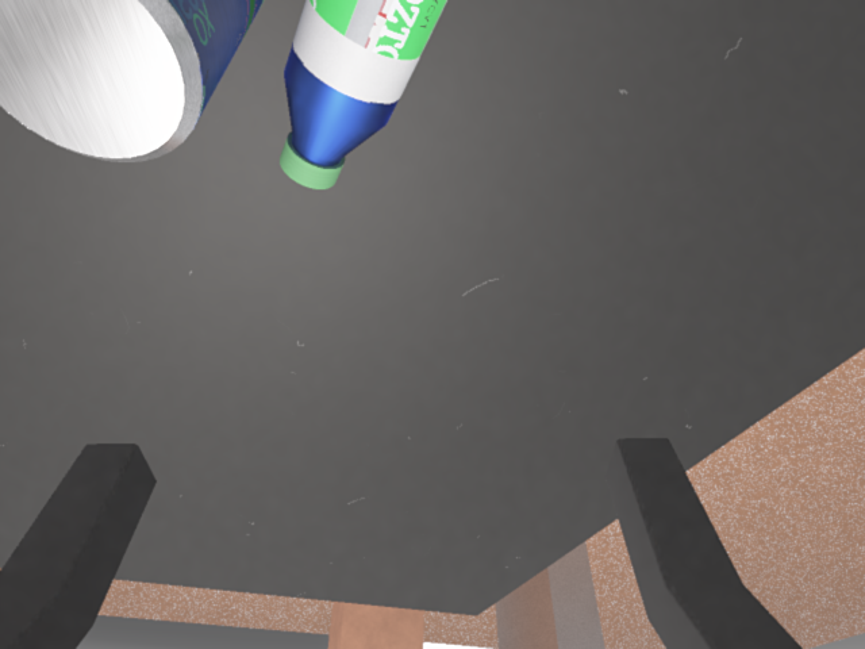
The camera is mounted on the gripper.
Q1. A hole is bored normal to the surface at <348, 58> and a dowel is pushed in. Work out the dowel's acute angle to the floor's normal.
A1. 8 degrees

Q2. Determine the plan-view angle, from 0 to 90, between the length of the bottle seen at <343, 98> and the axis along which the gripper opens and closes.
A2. 63 degrees

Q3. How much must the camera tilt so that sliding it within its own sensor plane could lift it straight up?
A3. 42 degrees

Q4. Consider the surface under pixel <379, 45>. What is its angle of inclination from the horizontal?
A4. 13 degrees

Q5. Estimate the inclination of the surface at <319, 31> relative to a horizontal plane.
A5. 42 degrees

